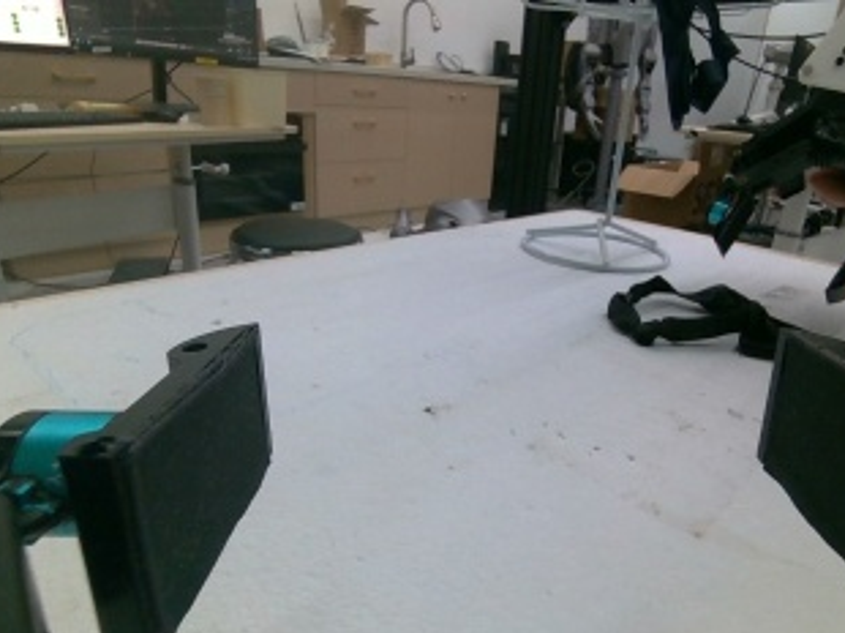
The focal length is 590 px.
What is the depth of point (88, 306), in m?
0.354
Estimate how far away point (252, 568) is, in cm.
17.5
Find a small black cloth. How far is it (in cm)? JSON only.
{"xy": [737, 317], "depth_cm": 35.7}
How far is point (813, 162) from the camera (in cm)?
37.2
